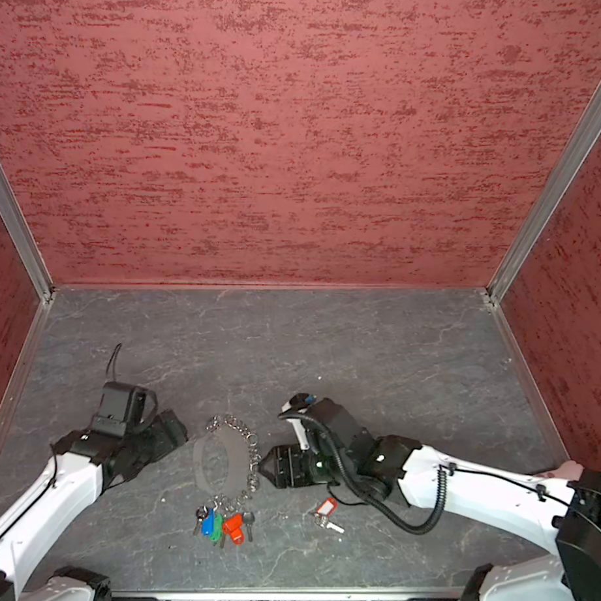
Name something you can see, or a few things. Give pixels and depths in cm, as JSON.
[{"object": "red key tag on holder", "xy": [233, 526], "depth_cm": 85.4}]
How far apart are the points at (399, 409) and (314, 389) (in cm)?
18.4
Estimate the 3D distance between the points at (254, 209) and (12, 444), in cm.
72.2
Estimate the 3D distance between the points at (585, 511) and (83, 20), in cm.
99.3
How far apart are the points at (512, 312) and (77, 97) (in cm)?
113.3
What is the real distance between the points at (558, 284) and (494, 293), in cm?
22.7
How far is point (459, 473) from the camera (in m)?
0.545
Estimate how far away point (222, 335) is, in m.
1.150
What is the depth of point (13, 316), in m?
1.116
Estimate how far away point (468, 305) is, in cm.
121.0
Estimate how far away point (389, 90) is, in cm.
87.8
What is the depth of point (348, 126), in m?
0.932
